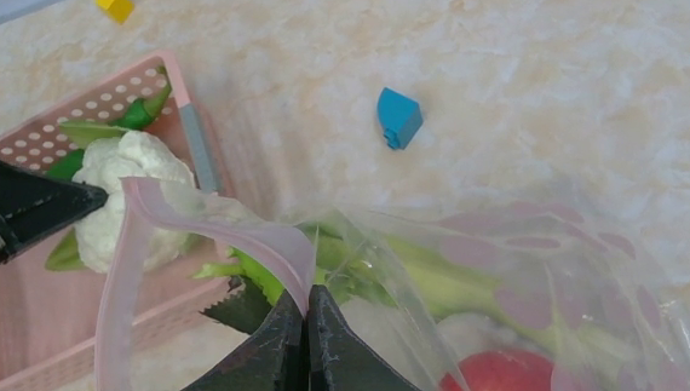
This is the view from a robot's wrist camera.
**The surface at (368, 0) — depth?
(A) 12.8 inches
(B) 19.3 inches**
B

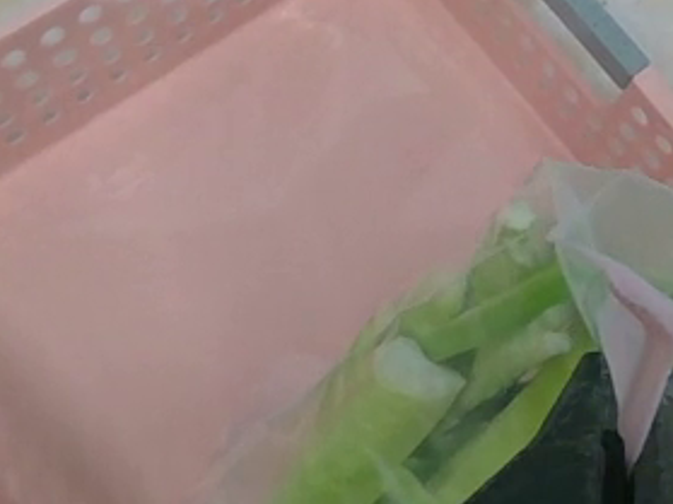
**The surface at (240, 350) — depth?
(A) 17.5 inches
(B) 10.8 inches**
A

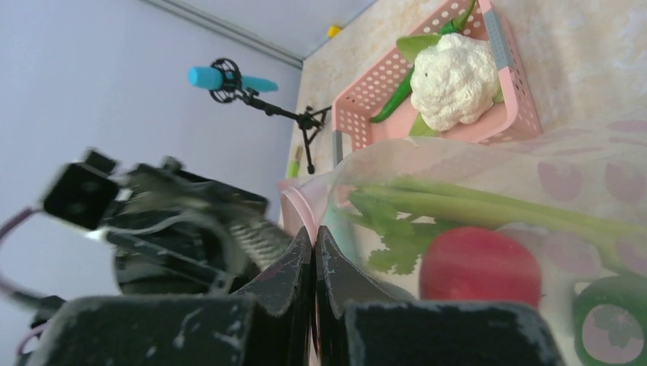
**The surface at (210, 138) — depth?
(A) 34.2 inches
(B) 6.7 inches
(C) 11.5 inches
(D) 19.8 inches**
A

